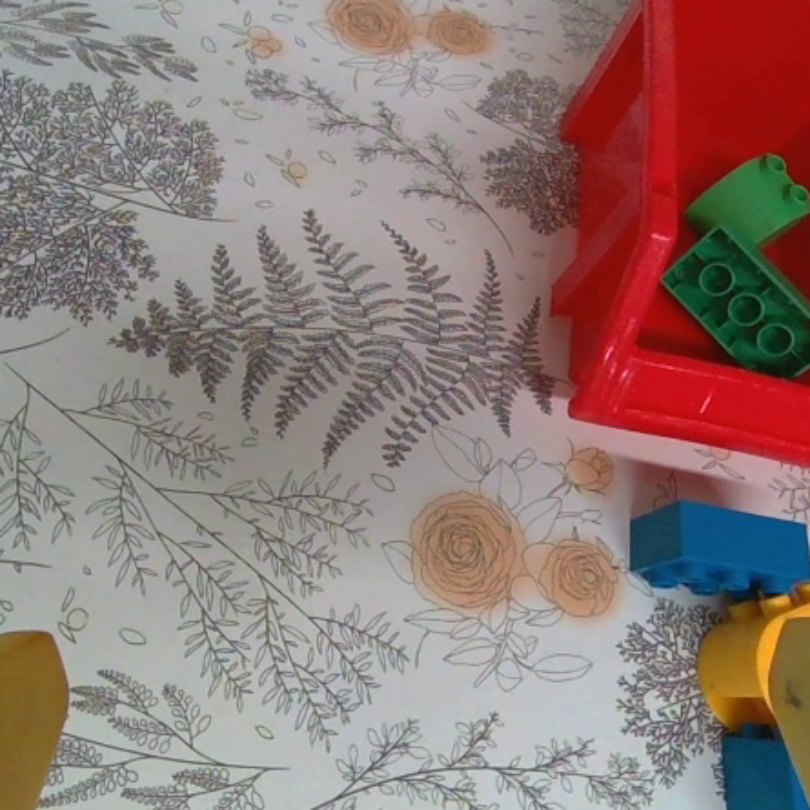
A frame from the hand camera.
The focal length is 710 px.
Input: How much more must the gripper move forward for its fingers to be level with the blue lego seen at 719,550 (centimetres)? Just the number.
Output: 11.3
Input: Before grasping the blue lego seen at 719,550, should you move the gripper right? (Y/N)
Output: Y.
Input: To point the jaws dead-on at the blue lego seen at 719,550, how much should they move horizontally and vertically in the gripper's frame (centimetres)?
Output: right: 9.9, then down: 6.9
